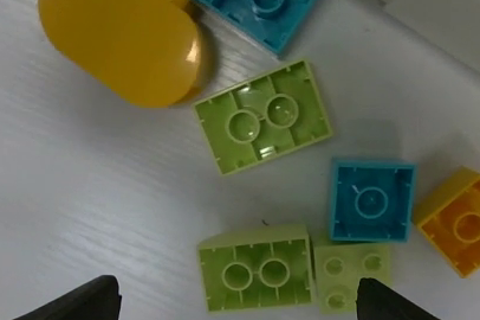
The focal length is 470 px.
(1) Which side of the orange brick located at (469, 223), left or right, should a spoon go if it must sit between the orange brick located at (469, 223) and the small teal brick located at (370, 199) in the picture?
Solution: left
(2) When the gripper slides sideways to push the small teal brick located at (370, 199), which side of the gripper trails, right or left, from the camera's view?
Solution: left
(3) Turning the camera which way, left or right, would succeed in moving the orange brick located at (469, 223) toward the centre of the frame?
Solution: right
